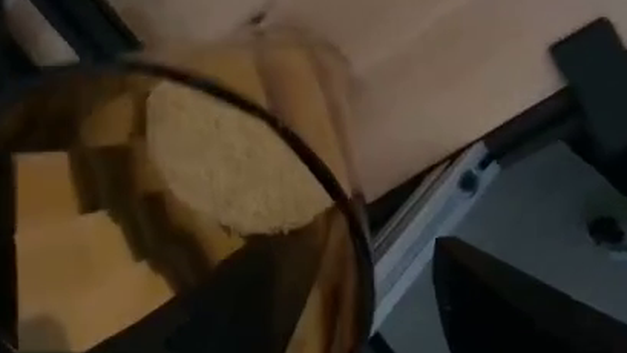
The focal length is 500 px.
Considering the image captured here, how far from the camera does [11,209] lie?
130 millimetres

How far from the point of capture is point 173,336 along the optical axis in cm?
6.2

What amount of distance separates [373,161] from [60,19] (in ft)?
0.529

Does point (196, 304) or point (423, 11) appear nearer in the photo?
point (196, 304)

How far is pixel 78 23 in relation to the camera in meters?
0.226

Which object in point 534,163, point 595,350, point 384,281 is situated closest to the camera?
point 595,350

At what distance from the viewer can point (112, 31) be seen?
9.09 inches

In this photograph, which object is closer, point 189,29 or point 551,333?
point 551,333

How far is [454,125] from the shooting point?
0.240 metres

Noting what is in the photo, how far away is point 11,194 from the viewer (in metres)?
0.129

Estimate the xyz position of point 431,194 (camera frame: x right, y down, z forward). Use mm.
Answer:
(56, 8, 235)

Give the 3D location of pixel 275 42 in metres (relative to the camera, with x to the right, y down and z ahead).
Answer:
(-0.015, -0.054, 0.201)

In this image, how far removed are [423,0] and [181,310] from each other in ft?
0.618

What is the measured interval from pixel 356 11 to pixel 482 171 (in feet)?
0.320

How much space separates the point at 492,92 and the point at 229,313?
0.642 ft

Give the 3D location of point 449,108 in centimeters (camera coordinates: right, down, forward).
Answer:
(6.5, -3.3, 23.6)

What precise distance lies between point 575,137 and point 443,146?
2.39 inches

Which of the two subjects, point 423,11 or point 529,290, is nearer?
point 529,290

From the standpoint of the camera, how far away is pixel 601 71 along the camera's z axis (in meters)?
0.214

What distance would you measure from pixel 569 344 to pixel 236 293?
0.152 feet

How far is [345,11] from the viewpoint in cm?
22.3

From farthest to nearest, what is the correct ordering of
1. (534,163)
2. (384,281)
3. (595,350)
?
(534,163), (384,281), (595,350)

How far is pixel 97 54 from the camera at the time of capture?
230 mm
